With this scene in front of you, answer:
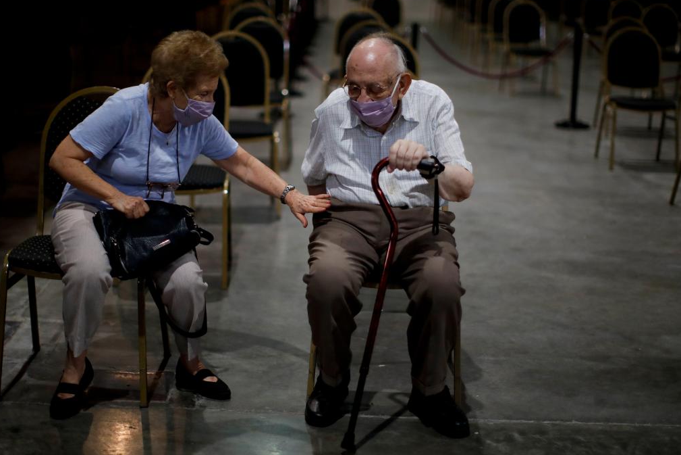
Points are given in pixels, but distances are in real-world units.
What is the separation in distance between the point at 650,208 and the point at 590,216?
0.43 metres

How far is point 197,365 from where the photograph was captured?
2.74 meters

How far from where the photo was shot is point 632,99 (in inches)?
233

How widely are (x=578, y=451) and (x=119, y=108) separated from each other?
1643 millimetres

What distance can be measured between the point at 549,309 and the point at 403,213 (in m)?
1.09

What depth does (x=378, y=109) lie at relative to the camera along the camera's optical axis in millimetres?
2530

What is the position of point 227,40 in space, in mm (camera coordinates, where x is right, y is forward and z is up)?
(-652, 5038, 1081)

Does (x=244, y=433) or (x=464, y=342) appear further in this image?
(x=464, y=342)

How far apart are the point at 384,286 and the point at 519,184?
314cm

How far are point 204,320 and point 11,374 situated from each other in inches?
27.1

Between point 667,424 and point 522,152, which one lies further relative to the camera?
point 522,152

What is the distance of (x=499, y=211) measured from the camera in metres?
4.82

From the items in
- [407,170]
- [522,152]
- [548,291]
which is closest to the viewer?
[407,170]

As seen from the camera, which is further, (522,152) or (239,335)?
(522,152)

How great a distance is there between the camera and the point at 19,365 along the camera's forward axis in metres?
2.87

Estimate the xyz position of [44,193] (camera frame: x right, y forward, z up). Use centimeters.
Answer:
(-99, 291, 11)

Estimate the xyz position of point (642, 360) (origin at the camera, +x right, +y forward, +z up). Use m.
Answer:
(1.04, 3.01, -0.46)

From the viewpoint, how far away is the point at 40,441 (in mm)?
2410

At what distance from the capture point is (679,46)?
9.38 metres

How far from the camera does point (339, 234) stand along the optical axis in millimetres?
2600

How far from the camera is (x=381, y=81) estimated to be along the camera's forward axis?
2499 mm

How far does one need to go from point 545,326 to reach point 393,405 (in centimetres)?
89

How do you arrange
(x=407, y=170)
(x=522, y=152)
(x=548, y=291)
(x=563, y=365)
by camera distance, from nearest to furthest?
(x=407, y=170), (x=563, y=365), (x=548, y=291), (x=522, y=152)
